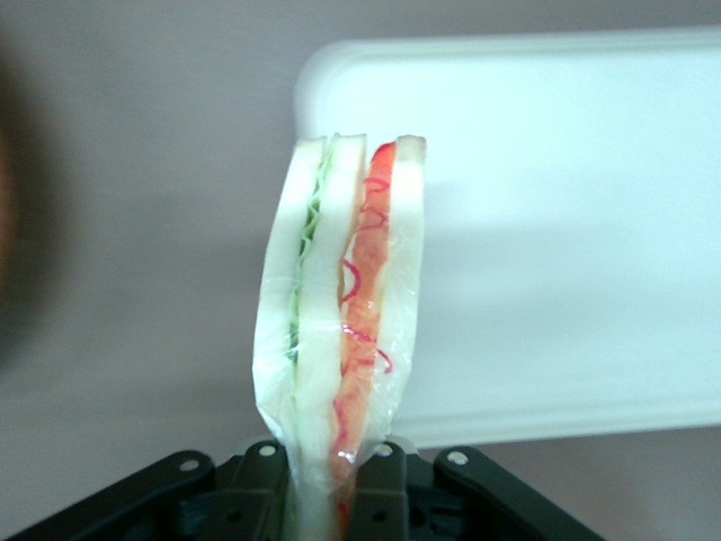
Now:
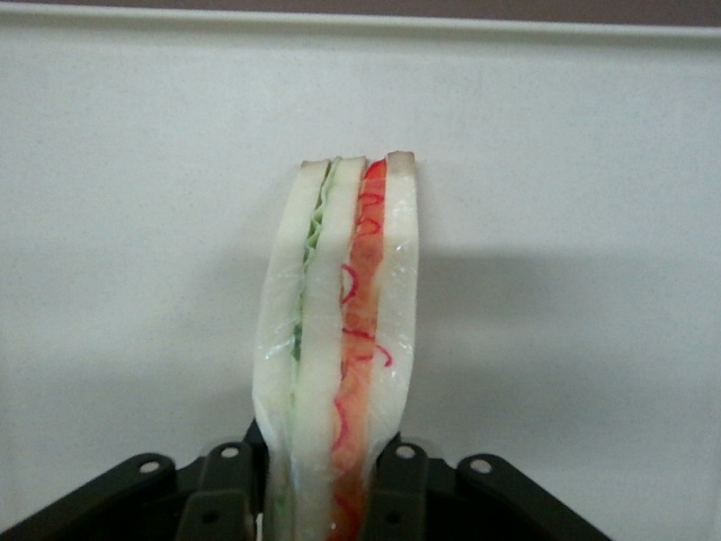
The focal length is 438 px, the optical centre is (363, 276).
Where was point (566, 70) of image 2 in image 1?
out of view
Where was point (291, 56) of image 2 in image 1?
[562, 68]
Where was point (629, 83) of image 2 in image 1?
out of view
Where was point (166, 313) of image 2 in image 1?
[467, 248]
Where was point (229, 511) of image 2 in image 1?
on the gripper
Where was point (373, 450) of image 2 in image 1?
moved
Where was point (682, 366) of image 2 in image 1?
out of view
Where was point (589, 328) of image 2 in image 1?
out of view
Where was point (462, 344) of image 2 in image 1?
[659, 254]
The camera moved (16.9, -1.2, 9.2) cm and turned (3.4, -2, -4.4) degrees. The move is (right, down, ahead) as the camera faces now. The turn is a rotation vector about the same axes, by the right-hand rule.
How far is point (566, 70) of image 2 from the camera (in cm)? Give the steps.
In image 1: out of view, so can't triangulate
Depth by eye ≈ 17.8 cm
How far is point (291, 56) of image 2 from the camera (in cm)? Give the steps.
In image 1: (562, 68)
Lens distortion: small
With the camera's turn undone = (562, 68) rotated by (-3.4, 2, 4.4) degrees = (590, 112)
Disparity in x = 590 - 291 = 299 px
Pixels from centre = 590 - 363 = 227 px
Depth = (focal length × move right - pixels from centre × move ahead) / disparity = (438 × 16.9 - 227 × 9.2) / 299 = (7402.2 - 2088.4) / 299 = 5313.8 / 299 = 17.8 cm
